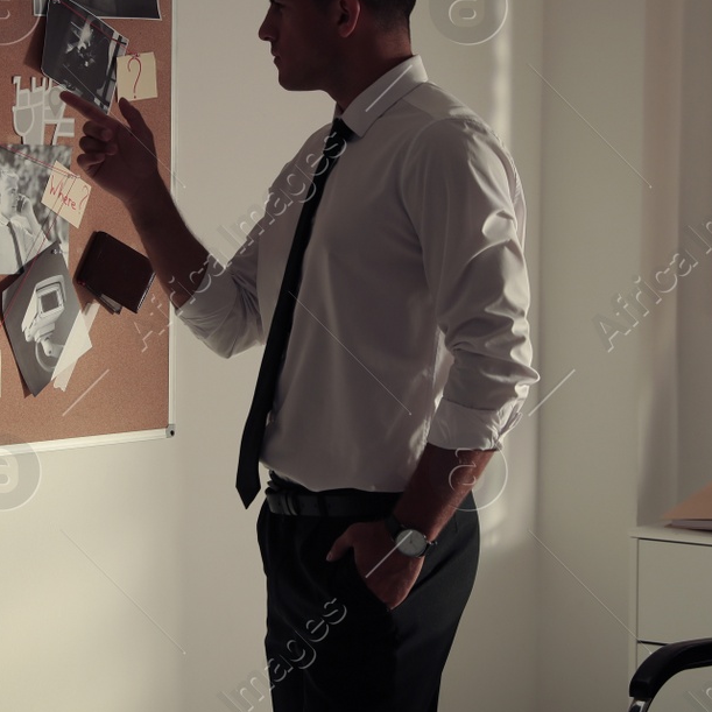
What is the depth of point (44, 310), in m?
2.750
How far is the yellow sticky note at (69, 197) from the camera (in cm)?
277.5
